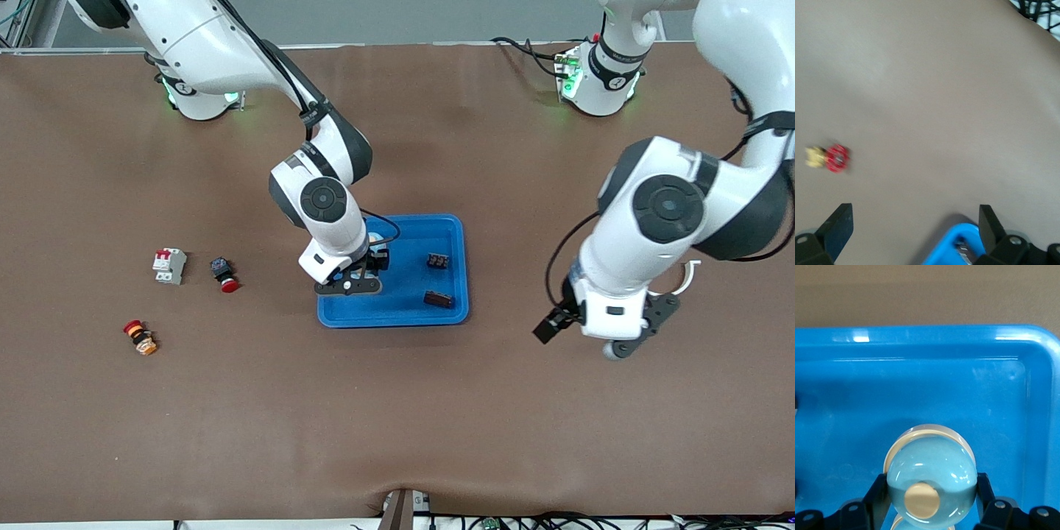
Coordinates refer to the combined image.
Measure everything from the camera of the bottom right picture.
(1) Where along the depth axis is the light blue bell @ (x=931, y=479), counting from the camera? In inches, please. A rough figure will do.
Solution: ~5 inches
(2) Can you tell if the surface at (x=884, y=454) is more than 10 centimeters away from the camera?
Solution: Yes
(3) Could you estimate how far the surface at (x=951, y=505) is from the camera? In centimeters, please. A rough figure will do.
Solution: ~12 centimeters
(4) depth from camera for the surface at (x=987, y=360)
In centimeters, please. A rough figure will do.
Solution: ~19 centimeters
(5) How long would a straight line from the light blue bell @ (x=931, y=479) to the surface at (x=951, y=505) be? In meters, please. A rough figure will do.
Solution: ~0.02 meters
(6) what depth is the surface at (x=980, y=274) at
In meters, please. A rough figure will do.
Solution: ~0.19 meters
